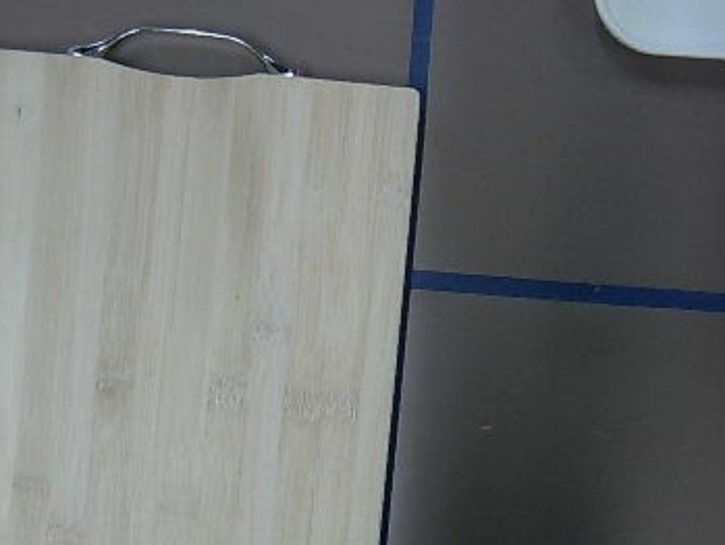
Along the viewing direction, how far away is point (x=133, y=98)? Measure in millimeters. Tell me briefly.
Point (x=133, y=98) sits about 489 mm away.
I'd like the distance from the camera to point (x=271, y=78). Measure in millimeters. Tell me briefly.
486 mm, roughly.
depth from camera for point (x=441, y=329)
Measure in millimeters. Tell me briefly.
I'd estimate 496 mm.
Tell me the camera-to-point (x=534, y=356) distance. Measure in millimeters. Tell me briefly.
That's 494 mm.
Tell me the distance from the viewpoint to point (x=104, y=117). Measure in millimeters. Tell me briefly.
Point (x=104, y=117) sits about 490 mm away.
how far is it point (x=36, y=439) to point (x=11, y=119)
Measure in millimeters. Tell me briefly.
Roughly 161 mm.
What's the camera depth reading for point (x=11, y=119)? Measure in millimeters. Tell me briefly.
Estimated at 492 mm.
